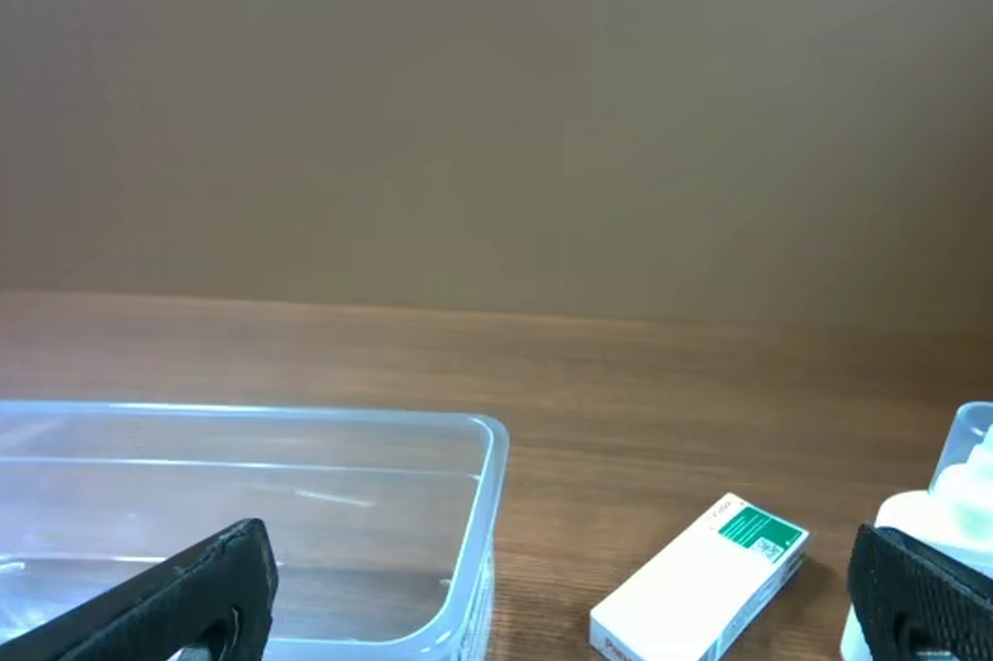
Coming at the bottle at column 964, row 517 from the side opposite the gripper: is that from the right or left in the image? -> right
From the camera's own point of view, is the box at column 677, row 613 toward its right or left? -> right
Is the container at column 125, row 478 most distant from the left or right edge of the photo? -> right
